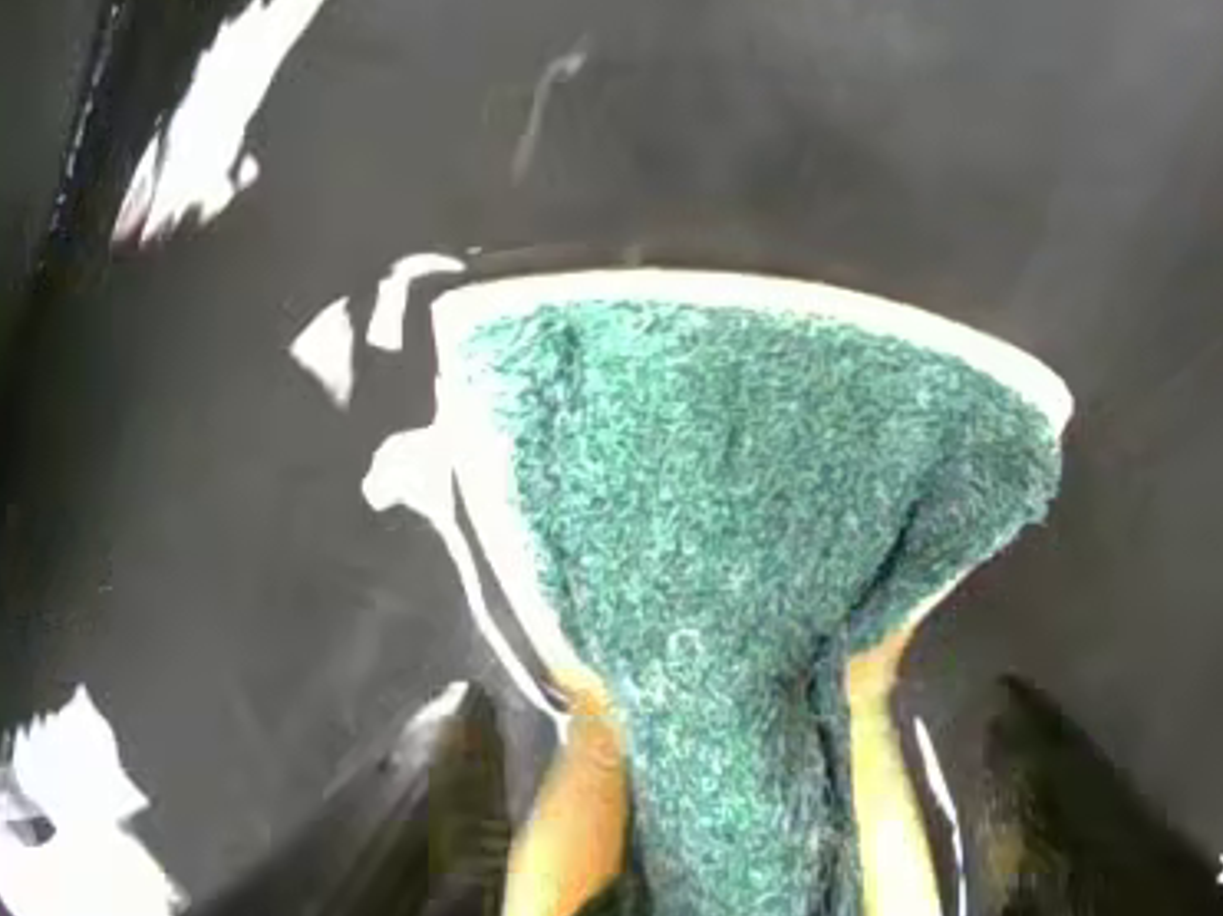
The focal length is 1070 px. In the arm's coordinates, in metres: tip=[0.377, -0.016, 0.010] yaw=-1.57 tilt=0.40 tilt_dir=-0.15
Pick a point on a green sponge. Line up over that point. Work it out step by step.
Green sponge: at (746, 492)
Spot straight below the gripper: (735, 740)
Error right in the image ≈ 0.000 m
Error up in the image ≈ 0.024 m
Image right, in the arm's axes = (cos(yaw), sin(yaw)) = (cos(-1.57), sin(-1.57)) = (0.001, -1.000)
Image up, in the arm's axes = (-sin(yaw), cos(yaw)) = (1.000, 0.001)
Move = error right × image right + error up × image up = 0.000 × (0.001, -1.000) + 0.024 × (1.000, 0.001) = (0.024, 0.000) m
New position = tip + move = (0.377, -0.016) + (0.024, 0.000) = (0.401, -0.016) m
Length of the move = √(0.024² + 0.000²) = 0.024 m
Lined up before moving (within 0.02 m)? 0.024 ≥ 0.02, so no
